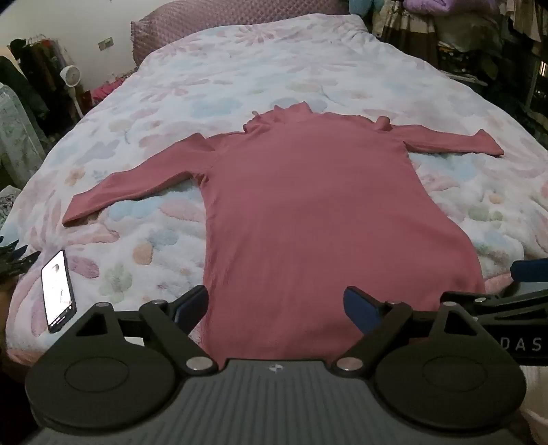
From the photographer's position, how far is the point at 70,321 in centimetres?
25.9

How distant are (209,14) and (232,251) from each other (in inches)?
85.03

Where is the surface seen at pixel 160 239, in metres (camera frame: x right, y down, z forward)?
(-0.156, 0.016, 0.321)

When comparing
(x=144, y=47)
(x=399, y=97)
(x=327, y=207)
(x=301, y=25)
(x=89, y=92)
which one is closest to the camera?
(x=327, y=207)

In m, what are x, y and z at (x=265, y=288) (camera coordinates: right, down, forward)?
(-0.011, 0.066, 0.275)

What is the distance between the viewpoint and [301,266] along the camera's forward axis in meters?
0.285

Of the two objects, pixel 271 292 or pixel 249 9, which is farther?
pixel 249 9

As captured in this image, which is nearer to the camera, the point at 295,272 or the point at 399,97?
the point at 295,272

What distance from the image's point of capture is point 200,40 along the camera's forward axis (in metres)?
1.417

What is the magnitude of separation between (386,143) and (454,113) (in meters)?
0.375

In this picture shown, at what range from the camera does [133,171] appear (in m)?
0.471

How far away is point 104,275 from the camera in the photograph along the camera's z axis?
0.991 ft

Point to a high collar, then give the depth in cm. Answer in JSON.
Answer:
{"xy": [291, 111], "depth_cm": 58.6}

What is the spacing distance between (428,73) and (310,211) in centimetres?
96.1

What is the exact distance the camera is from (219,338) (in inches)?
9.74

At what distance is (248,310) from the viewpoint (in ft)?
0.858

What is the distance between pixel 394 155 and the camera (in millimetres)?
423

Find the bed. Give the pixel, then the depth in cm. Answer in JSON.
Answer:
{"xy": [240, 68], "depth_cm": 94.5}

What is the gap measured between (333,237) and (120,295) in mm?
283
